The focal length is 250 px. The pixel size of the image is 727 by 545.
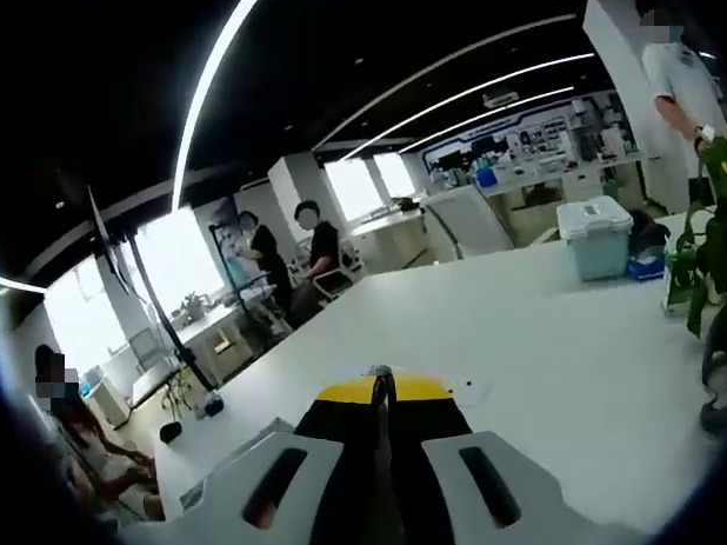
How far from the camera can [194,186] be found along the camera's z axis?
3588 mm

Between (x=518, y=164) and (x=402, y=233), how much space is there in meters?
1.912

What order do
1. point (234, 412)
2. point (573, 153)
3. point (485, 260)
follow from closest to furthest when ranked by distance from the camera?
point (234, 412), point (485, 260), point (573, 153)

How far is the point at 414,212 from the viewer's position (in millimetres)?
3300

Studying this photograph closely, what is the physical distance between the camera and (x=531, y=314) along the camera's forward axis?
0.420m

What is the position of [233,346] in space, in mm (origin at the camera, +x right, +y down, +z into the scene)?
(-1939, 1113, 3225)

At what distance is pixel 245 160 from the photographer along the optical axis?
12.217 feet

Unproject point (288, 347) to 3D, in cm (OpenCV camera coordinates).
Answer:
(-25.9, 26.0, 80.5)

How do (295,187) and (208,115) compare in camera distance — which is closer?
(208,115)

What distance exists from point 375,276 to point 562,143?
10.719ft

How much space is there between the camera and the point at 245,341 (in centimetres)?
274.2

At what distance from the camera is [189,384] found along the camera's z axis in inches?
101.12

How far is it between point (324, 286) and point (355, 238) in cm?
146.3

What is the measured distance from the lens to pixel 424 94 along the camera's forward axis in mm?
3648

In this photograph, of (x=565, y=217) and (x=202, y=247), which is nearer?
(x=565, y=217)

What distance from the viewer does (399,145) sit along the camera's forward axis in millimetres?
5705

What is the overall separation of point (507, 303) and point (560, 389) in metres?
0.286

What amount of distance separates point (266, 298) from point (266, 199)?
10.339ft

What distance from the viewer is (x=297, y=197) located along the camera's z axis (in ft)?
14.065

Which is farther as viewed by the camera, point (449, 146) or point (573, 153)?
point (449, 146)

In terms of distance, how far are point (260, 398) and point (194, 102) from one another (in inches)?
91.09

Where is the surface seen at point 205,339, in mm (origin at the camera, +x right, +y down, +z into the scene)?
(-1392, 598, 1806)

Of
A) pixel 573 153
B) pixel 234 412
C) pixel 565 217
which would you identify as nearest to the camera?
pixel 565 217
